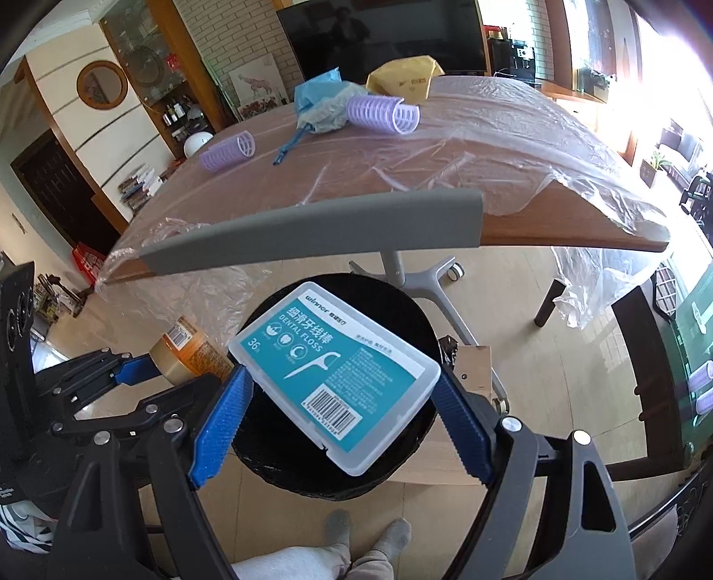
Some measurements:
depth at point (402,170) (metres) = 0.191
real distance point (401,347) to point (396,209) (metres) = 0.079
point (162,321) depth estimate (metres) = 0.428
